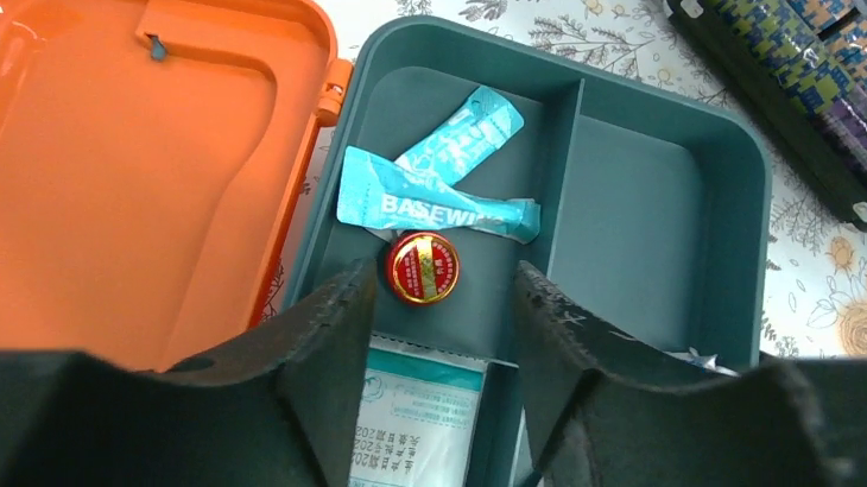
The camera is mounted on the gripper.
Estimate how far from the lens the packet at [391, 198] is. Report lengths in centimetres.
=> 17.2 cm
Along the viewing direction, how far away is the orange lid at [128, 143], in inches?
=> 7.8 in
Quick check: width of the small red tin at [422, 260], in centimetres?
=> 2.5 cm
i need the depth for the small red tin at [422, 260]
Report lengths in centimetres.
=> 17.3 cm
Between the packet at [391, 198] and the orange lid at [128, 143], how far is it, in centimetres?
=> 11.2 cm
